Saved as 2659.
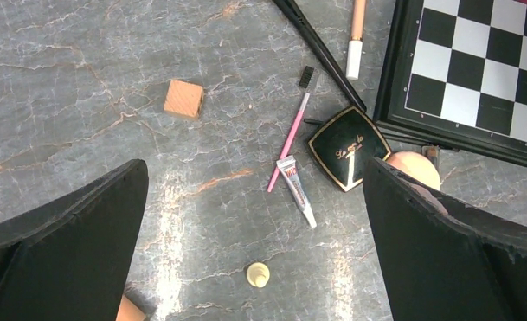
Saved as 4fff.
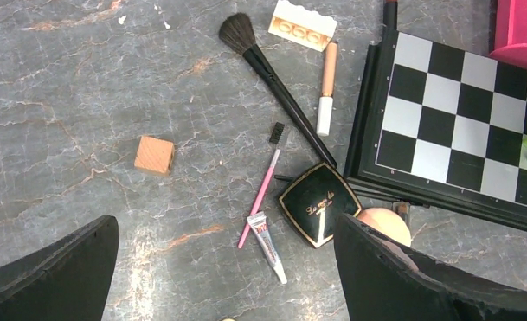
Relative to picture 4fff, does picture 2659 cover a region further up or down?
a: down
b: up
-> a
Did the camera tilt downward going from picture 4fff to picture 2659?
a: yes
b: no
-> a
